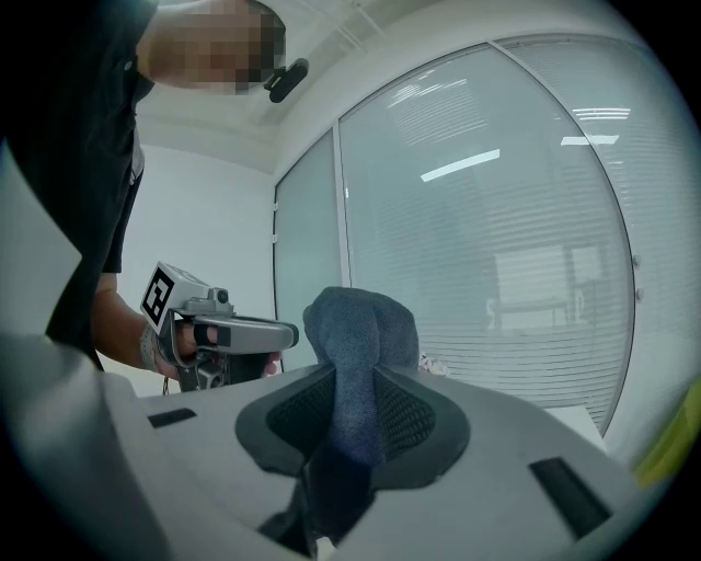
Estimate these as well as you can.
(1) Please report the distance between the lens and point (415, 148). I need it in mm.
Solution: Roughly 548 mm from the viewpoint.
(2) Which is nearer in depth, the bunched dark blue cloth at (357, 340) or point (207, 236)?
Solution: That's the bunched dark blue cloth at (357, 340).
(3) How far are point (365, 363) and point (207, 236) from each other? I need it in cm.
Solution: 154.7 cm
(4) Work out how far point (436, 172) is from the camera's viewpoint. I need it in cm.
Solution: Somewhere near 50.6 cm.
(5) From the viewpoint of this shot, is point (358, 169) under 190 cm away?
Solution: yep
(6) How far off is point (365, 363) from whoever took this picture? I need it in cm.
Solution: 9.8 cm, roughly.
